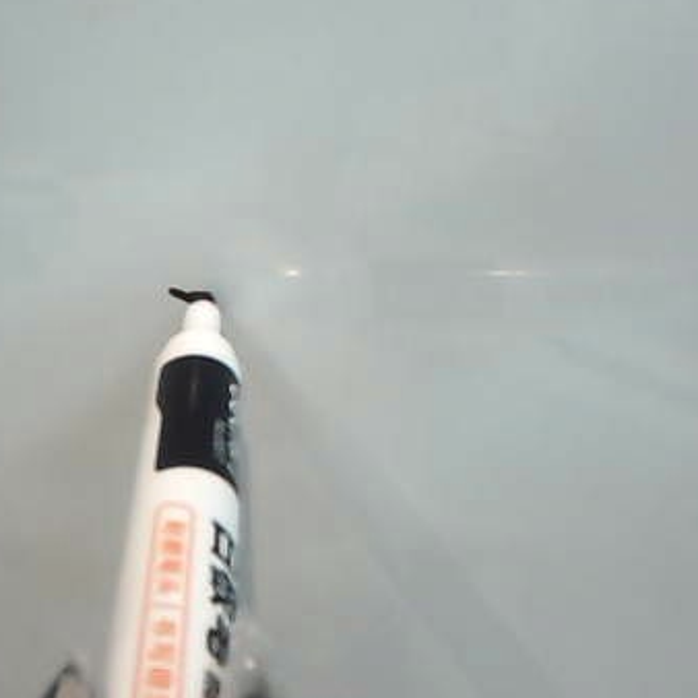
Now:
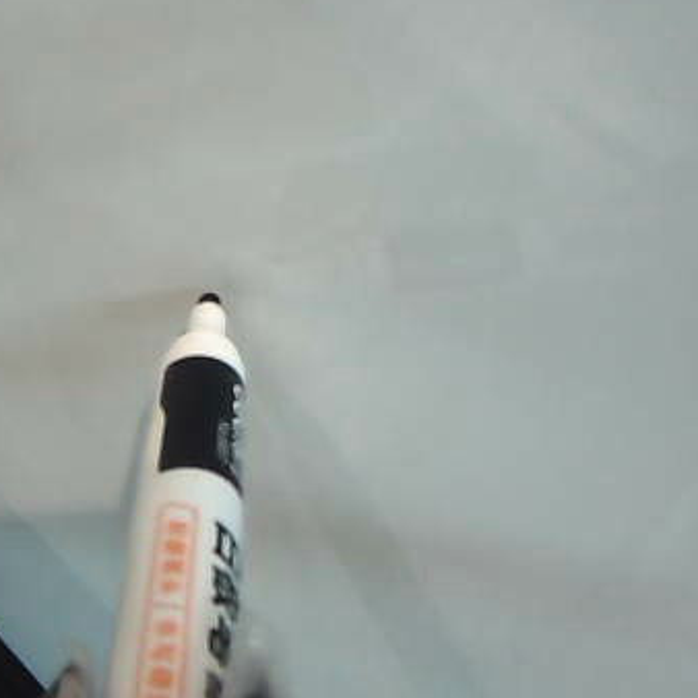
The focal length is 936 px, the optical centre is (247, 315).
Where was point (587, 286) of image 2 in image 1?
[394, 587]
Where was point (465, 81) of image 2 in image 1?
[271, 453]
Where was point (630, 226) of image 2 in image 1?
[402, 540]
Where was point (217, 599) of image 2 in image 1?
on the gripper
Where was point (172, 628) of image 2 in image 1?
moved
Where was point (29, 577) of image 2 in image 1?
out of view
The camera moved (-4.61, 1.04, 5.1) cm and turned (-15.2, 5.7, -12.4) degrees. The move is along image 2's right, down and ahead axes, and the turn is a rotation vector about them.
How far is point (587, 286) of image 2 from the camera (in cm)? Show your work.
Same point in image 1: (394, 587)
Lens distortion: small
Corrected for the turn = (394, 587) rotated by (15.2, -5.7, 12.4) degrees = (263, 346)
Shift in x = 263 - 587 = -324 px
Pixels from centre = 263 - 247 = 16 px
Depth = (focal length * move right - pixels from centre * move ahead) / shift = (936 * (-4.61) - 16 * 5.1) / (-324) = (-4314.96 - 81.6) / (-324) = -4396.56 / (-324) = 13.6 cm
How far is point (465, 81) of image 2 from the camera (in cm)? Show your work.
Same point in image 1: (271, 453)
Lens distortion: small
Corrected for the turn = (271, 453) rotated by (15.2, -5.7, 12.4) degrees = (175, 197)
Shift in x = 175 - 465 = -290 px
Pixels from centre = 175 - 247 = -72 px
Depth = (focal length * move right - pixels from centre * move ahead) / shift = (936 * (-4.61) - (-72) * 5.1) / (-290) = (-4314.96 - (-367.2)) / (-290) = -3947.76 / (-290) = 13.6 cm
